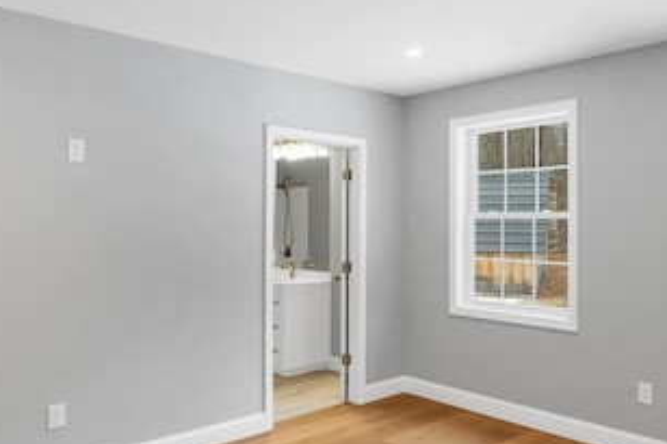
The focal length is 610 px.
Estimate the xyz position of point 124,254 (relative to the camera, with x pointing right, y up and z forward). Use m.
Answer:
(-1.23, -0.19, 3.72)

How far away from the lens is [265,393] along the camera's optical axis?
4359mm

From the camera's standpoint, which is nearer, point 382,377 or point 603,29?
point 603,29

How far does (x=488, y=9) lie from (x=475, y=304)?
2487 millimetres

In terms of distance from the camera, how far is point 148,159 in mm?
3797

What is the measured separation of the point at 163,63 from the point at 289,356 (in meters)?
2.98

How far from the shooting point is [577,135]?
407 centimetres

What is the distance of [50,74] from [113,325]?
1463 millimetres

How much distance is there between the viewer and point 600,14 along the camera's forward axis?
3.17 metres

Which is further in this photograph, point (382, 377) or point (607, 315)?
point (382, 377)

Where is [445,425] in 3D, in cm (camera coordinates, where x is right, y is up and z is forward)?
(82, -148, 443)

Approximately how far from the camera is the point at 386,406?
493 centimetres

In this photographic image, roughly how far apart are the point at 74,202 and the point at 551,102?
3.16 m

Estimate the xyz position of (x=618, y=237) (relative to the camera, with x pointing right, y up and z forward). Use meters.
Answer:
(1.85, -0.10, 3.86)

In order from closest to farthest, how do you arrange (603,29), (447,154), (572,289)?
(603,29) → (572,289) → (447,154)

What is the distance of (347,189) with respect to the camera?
199 inches

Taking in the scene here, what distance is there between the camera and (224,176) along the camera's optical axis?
4130mm

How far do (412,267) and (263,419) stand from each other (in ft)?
5.88

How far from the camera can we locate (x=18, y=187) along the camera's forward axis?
3.33 meters

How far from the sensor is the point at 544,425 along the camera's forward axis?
13.9 feet

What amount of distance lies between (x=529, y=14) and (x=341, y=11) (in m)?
1.01

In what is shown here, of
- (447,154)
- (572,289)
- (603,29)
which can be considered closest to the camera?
(603,29)
